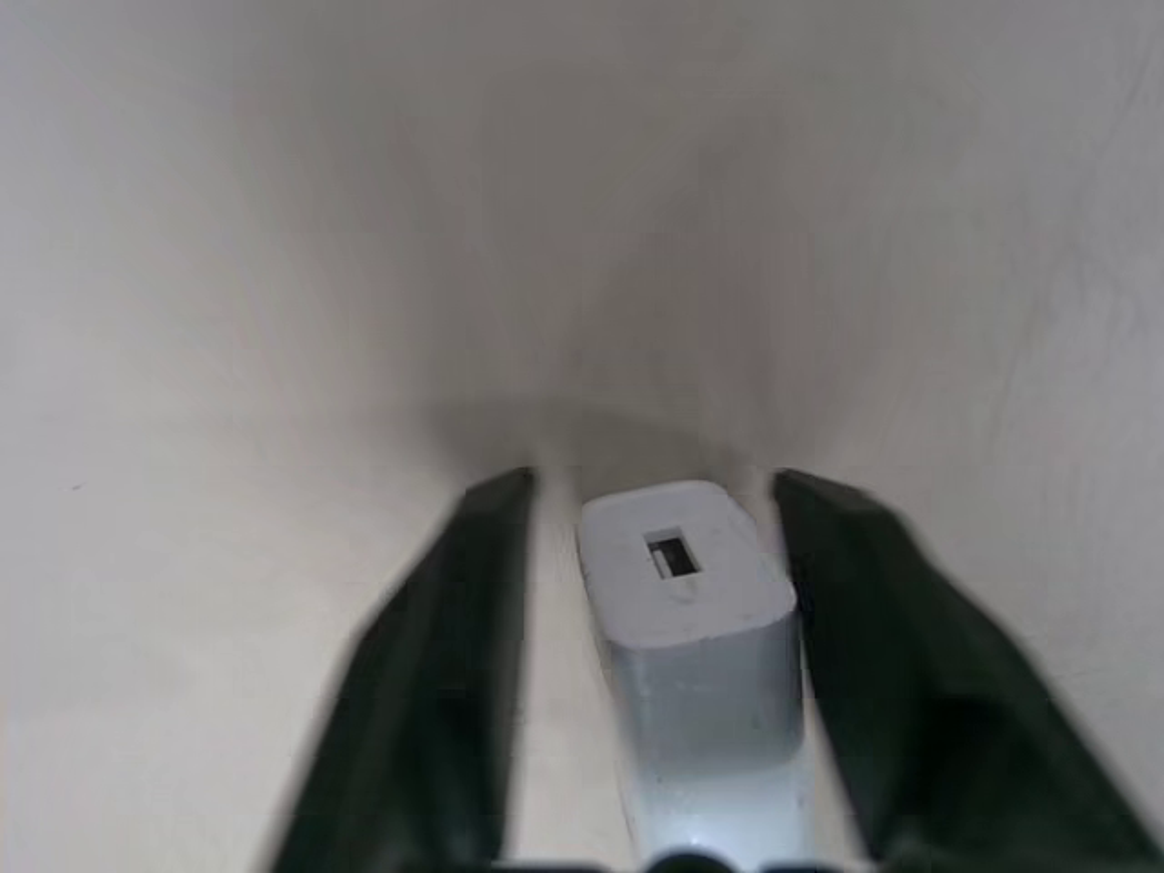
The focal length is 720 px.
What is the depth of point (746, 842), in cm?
8.6
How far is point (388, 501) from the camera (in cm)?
10.7
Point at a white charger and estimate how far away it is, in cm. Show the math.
Position in the image: (693, 608)
Endpoints: (614, 693), (796, 661)
Size in the image = √((796 − 614)² + (693 − 661)²) = 185 px
Real size ≈ 2.1 cm
Depth = focal length × real size ÷ size in the image = 720 × 2.1 ÷ 185 = 8.2 cm
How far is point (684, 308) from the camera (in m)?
0.101
